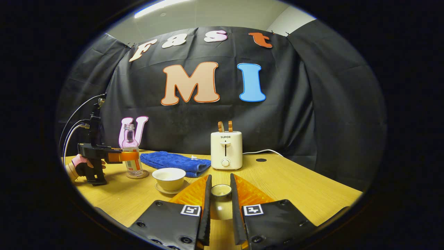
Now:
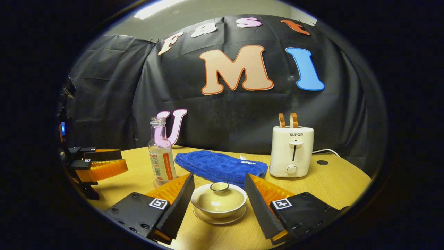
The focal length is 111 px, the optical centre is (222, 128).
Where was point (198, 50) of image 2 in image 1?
[164, 63]
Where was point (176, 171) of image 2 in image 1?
[142, 165]
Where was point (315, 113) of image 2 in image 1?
[254, 120]
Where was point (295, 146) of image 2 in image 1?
[225, 145]
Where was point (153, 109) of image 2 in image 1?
[118, 115]
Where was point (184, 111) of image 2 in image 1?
[146, 118]
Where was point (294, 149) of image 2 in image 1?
[225, 147]
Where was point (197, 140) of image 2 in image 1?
[157, 143]
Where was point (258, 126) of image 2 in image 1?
[206, 131]
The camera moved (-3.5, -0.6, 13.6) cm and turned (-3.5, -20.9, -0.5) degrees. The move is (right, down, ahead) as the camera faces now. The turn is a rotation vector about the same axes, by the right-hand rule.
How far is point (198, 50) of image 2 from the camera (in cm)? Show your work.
Match in image 1: (164, 63)
Lens distortion: too large to triangulate
Depth ≈ 59.7 cm
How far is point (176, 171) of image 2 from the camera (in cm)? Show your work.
Match in image 1: (142, 165)
Lens distortion: too large to triangulate
Depth ≈ 35.3 cm
